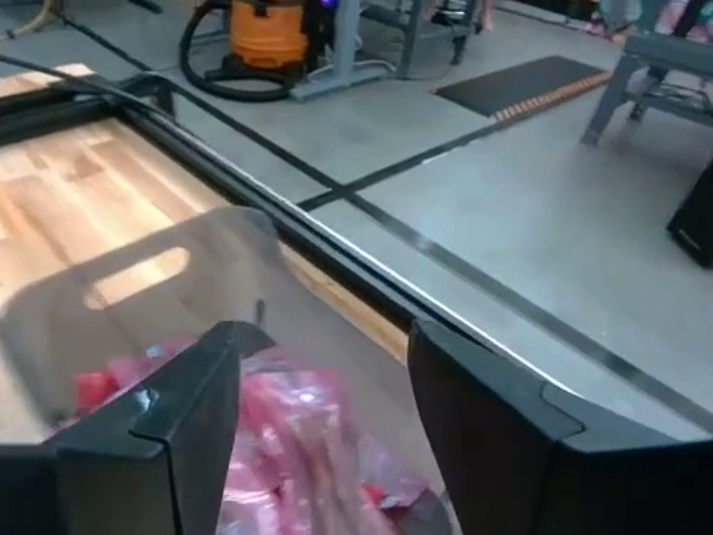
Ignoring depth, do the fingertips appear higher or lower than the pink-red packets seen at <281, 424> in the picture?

In the picture, the fingertips appear higher than the pink-red packets seen at <281, 424>.

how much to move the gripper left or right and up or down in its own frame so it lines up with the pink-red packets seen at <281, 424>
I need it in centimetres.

Move the gripper 1.6 centimetres to the left and 9.2 centimetres down.

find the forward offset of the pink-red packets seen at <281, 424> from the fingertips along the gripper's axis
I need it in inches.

Approx. 3.5 inches.

